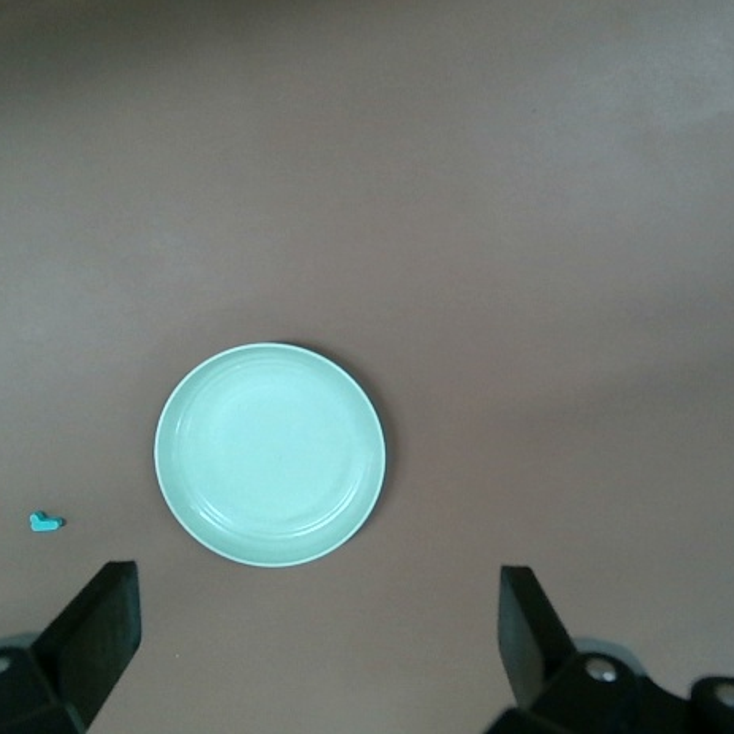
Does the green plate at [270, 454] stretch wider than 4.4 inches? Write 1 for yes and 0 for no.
1
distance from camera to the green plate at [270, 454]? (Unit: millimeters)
548 millimeters
